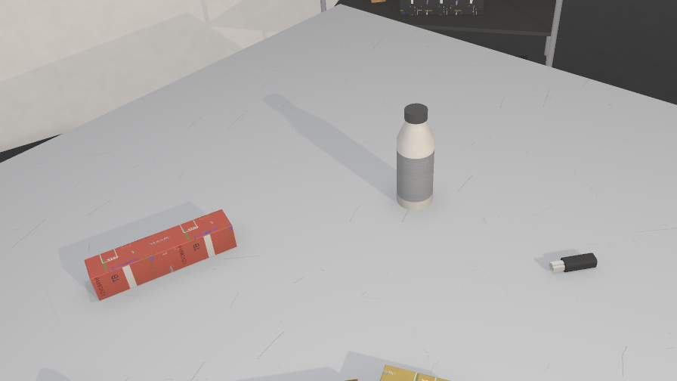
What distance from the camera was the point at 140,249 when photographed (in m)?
0.780

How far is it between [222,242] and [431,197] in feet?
0.958

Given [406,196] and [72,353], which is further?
[406,196]

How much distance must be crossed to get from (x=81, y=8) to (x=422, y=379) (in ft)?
8.320

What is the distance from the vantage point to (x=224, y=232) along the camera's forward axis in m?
0.806

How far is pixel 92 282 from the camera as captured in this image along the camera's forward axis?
748 millimetres

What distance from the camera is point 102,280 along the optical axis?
2.471 feet

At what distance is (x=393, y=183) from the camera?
0.917 metres

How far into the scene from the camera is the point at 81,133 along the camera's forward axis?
3.555 feet

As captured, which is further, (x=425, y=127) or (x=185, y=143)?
(x=185, y=143)

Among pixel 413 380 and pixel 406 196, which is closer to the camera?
pixel 413 380

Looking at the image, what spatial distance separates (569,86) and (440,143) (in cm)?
29.5

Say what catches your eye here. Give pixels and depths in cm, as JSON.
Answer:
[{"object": "bottle", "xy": [415, 159], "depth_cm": 81.2}, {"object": "box", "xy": [159, 254], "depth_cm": 77.4}, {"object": "plug", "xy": [574, 263], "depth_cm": 74.9}]

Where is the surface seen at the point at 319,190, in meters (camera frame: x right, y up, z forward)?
(-0.027, 0.001, 0.915)

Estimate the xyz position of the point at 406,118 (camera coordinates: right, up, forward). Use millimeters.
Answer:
(87, 92, 792)

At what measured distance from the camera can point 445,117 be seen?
3.444 feet

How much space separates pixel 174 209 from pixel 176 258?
128 mm

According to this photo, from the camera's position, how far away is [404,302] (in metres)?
0.735
